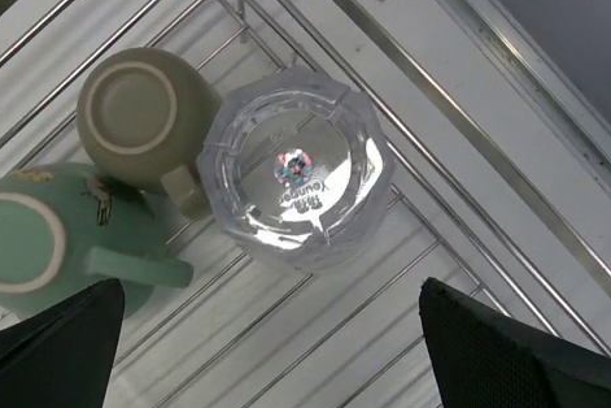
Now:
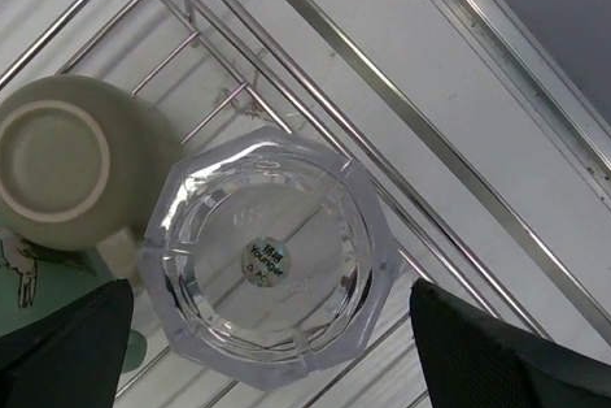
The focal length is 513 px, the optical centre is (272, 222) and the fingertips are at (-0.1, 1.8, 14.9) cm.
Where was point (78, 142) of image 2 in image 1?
[153, 93]
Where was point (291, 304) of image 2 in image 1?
[310, 200]
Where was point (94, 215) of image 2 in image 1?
[161, 150]
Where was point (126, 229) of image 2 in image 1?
[184, 166]
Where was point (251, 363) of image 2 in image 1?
[278, 248]
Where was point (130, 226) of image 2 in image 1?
[187, 164]
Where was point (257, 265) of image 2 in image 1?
[286, 170]
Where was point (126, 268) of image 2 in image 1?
[184, 196]
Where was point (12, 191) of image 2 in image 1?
[100, 129]
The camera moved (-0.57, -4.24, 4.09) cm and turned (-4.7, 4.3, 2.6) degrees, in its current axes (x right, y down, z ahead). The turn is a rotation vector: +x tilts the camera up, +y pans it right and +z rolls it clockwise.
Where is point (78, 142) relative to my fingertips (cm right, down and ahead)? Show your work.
In image 1: (153, 93)
Lens distortion: small
Corrected for the turn = (153, 93) rotated by (4.7, -4.3, -2.6) degrees = (101, 51)
Parallax in y = 51 - 142 = -91 px
Pixels from centre = 51 - 222 = -171 px
Depth = (focal length × move down - pixels from centre × move ahead) / parallax = (513 × (-4.24) - (-171) × 4.09) / (-91) = (-2175.12 - (-699.39)) / (-91) = -1475.73 / (-91) = 16.2 cm
Right of the camera = (x - centre x) × depth / focal length = (78 - 272) × 16.2 / 513 = -6.1 cm
Down from the camera = (y - centre y) × depth / focal length = (142 - 222) × 16.2 / 513 = -2.5 cm
Offset = (right, down, depth) - fingertips = (-6.1, -2.5, 16.2) - (-0.1, 1.8, 14.9) = (-6.0, -4.3, 1.3) cm
Between the fingers? no
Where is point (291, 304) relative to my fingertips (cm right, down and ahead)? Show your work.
In image 1: (310, 200)
Lens distortion: small
Corrected for the turn = (310, 200) rotated by (4.7, -4.3, -2.6) degrees = (270, 157)
Parallax in y = 157 - 304 = -147 px
Pixels from centre = 157 - 222 = -65 px
Depth = (focal length × move down - pixels from centre × move ahead) / parallax = (513 × (-4.24) - (-65) × 4.09) / (-147) = (-2175.12 - (-265.85)) / (-147) = -1909.27 / (-147) = 13.0 cm
Right of the camera = (x - centre x) × depth / focal length = (291 - 272) × 13.0 / 513 = 0.5 cm
Down from the camera = (y - centre y) × depth / focal length = (304 - 222) × 13.0 / 513 = 2.1 cm
Offset = (right, down, depth) - fingertips = (0.5, 2.1, 13.0) - (-0.1, 1.8, 14.9) = (0.6, 0.3, -1.9) cm
Between the fingers? maybe
